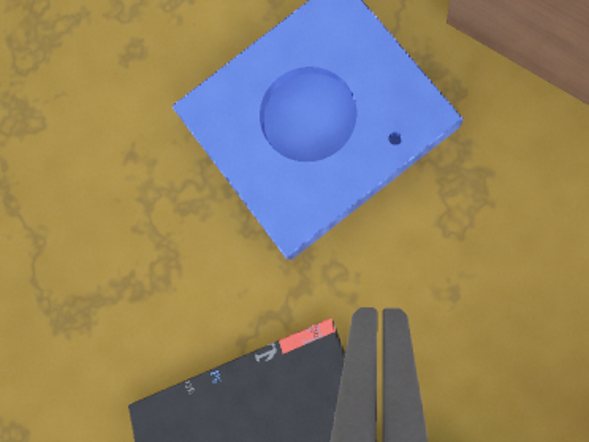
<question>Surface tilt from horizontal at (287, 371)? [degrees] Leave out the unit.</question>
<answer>19</answer>
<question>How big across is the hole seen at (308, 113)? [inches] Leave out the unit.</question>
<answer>1.2</answer>
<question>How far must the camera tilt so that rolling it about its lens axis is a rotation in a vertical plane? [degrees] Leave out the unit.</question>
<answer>79</answer>
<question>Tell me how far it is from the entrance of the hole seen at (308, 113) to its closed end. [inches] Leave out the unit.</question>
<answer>0.3</answer>
